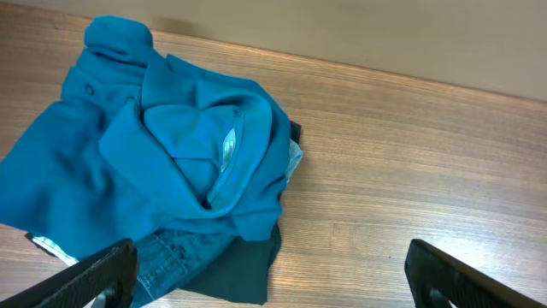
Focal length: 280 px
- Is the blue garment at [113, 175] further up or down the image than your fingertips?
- Up.
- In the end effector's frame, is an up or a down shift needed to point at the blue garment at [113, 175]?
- Down.
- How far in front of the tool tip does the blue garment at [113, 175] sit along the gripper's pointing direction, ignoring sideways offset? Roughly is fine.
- 17 cm.
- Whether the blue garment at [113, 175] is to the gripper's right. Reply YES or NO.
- NO.
